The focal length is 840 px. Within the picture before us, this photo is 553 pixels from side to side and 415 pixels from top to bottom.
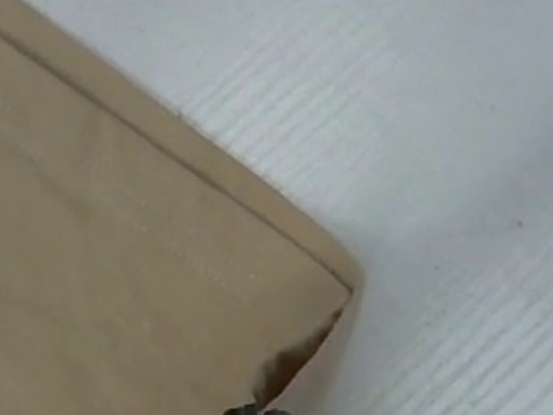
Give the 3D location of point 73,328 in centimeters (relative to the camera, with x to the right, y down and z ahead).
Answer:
(-5.8, 3.4, 23.4)

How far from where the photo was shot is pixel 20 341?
0.769 feet

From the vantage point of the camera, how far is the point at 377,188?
0.233 m

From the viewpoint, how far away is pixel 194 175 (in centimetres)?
23.4

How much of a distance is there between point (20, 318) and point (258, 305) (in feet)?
0.222

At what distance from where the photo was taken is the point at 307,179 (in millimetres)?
234

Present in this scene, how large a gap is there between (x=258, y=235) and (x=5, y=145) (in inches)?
2.93

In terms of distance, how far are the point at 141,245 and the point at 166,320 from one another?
22 mm

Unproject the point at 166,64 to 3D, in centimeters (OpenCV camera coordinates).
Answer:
(-3.0, -3.8, 23.5)

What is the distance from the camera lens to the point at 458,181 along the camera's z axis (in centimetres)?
23.3

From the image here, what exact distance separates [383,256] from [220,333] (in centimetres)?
5.0

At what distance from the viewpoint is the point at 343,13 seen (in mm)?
235

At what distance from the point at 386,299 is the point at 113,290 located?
0.250 feet

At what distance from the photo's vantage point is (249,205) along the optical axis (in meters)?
0.234

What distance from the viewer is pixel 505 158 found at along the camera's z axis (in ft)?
0.763

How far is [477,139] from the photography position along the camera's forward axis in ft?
0.764

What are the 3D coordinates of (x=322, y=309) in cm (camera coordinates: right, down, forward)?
(1.3, 2.9, 23.2)

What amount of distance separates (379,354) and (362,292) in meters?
0.018
